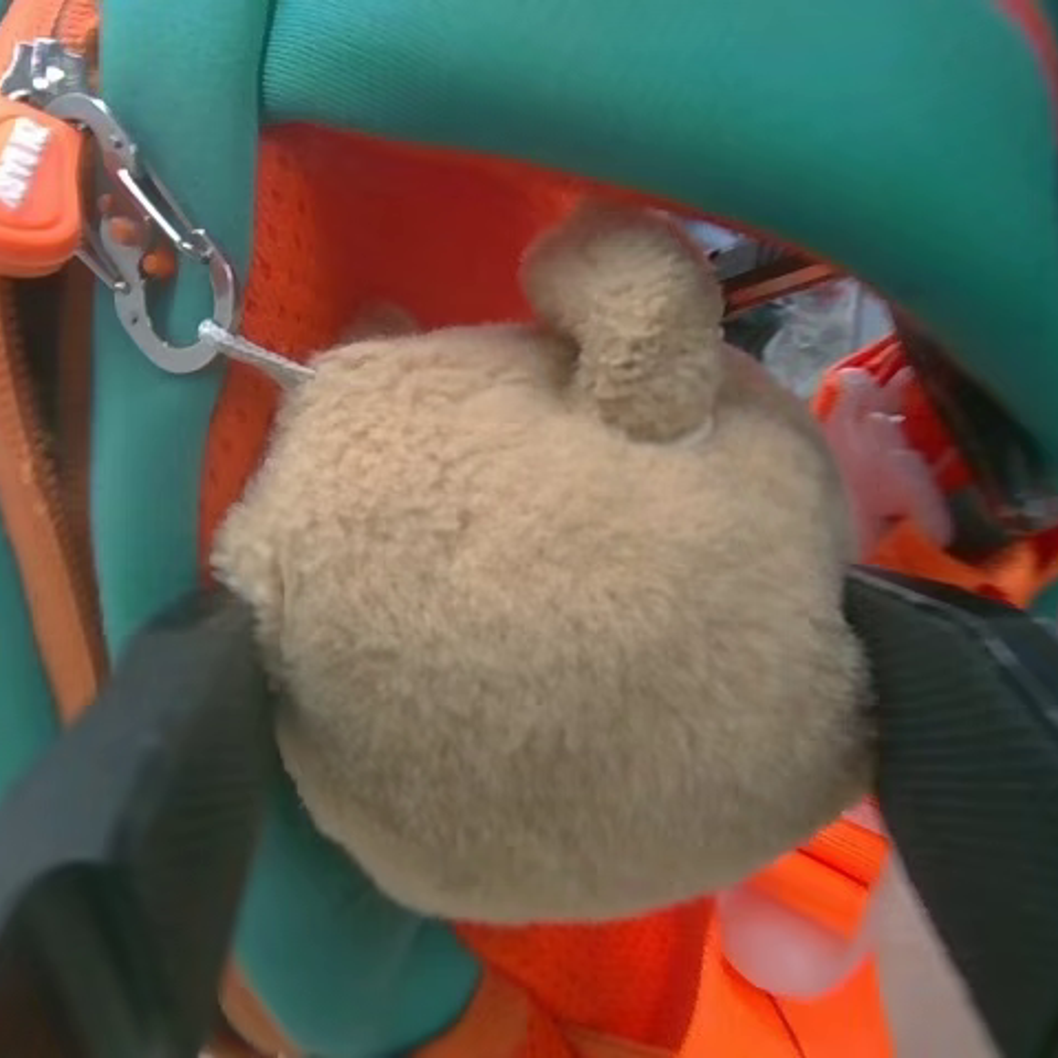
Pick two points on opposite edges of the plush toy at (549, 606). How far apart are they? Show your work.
True span ≈ 6.5 cm
Opposite edges: (280, 752), (830, 454)
Span in pixels = √((830 − 280)² + (752 − 454)²) = 626 px
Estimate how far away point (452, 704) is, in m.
0.079
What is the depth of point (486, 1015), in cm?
13.4
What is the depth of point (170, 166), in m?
0.084
